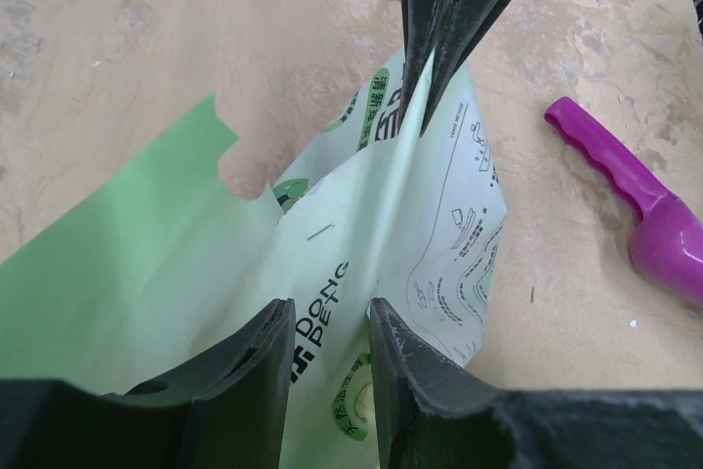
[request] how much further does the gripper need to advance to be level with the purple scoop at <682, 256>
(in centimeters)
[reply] 9.7 centimeters
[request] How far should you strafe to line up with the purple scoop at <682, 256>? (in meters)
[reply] right: 0.229 meters
